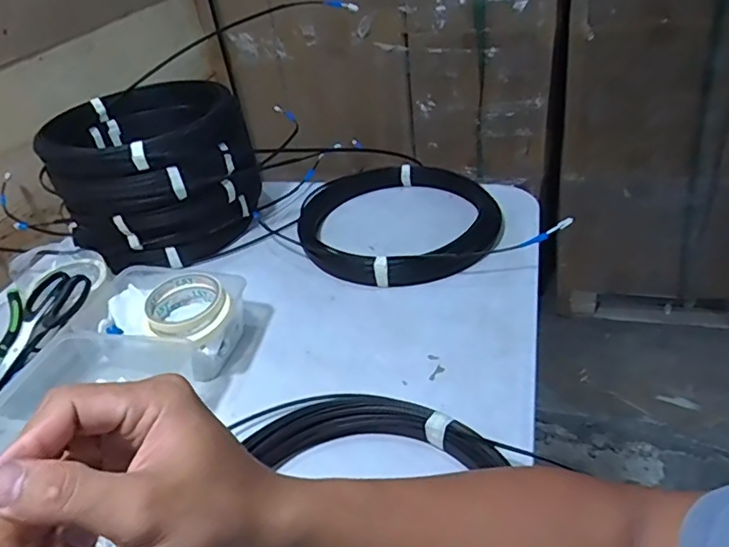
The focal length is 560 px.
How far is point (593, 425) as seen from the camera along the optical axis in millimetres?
1336

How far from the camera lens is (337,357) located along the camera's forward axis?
62.3 centimetres

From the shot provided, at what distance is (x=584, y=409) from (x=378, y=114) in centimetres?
90.5

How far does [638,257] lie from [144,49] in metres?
1.304

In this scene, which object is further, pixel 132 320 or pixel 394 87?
pixel 394 87

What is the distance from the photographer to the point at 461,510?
0.311m

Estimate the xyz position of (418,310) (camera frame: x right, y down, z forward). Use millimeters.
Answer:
(65, 44, 671)

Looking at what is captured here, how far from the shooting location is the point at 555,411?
1.369 metres

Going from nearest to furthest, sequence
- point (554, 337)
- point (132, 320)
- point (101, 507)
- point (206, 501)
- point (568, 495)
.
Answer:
point (101, 507) → point (206, 501) → point (568, 495) → point (132, 320) → point (554, 337)

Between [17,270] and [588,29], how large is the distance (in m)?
1.174

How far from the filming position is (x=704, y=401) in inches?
52.10

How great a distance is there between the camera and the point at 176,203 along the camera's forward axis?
0.739m

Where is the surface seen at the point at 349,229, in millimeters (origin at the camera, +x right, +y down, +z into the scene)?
(-22, -64, 809)

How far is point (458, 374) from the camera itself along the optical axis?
57.6 centimetres

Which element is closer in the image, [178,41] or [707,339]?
[178,41]

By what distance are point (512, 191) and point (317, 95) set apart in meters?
0.806

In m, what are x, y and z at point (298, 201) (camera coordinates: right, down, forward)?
(-0.105, -0.115, 0.884)

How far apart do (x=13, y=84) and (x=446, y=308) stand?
831 mm

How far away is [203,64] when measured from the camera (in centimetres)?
147.5

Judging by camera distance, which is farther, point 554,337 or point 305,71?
point 554,337

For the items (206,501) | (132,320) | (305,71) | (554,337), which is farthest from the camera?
(554,337)

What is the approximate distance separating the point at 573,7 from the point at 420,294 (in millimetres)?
862

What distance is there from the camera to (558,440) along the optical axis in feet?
4.322
